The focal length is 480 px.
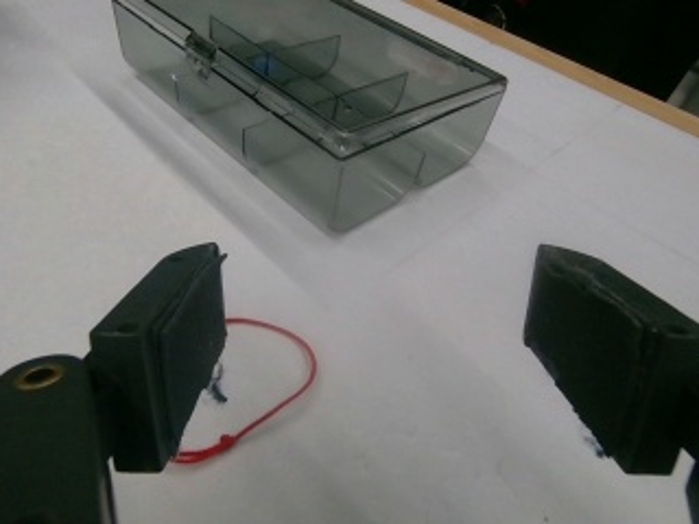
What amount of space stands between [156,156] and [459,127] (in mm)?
151

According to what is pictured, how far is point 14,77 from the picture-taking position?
26.6cm

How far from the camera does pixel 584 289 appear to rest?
0.08 meters

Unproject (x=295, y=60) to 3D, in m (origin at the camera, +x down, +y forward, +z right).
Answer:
(-0.126, 0.294, -0.033)

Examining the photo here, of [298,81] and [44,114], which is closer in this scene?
[44,114]

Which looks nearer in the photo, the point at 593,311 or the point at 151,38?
the point at 593,311

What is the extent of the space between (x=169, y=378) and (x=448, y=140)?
194mm

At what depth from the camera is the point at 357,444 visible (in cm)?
15.1

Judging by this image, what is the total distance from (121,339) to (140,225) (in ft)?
0.49

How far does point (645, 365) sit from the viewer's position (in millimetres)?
71

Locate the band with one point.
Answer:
(311, 365)

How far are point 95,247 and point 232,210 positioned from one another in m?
0.06

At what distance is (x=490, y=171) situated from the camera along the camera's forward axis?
0.895 ft

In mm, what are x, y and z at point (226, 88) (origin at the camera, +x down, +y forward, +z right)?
(-78, 211, -55)

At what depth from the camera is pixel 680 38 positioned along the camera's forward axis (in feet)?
4.36

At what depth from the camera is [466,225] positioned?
235 millimetres

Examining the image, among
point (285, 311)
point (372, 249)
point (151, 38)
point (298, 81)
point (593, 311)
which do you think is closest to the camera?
point (593, 311)

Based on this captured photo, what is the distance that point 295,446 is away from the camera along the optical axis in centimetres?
14.7
